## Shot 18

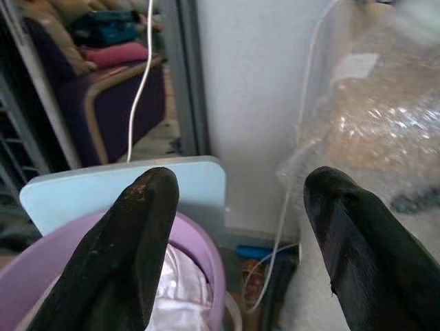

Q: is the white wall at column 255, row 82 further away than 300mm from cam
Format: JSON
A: {"estimate": true}
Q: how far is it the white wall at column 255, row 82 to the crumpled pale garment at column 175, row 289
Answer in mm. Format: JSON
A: {"estimate_mm": 551}
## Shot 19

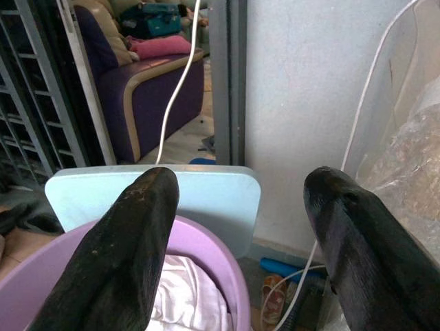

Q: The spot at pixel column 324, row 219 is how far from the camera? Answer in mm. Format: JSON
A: {"estimate_mm": 87}
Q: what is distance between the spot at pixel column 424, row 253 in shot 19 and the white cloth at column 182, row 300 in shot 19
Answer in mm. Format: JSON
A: {"estimate_mm": 336}
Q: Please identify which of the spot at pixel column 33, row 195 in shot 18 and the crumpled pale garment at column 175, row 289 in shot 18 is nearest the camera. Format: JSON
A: {"estimate": "crumpled pale garment at column 175, row 289 in shot 18"}
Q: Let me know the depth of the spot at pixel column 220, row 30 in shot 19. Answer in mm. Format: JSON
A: {"estimate_mm": 626}
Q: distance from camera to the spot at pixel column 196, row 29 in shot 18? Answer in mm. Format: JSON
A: {"estimate_mm": 691}
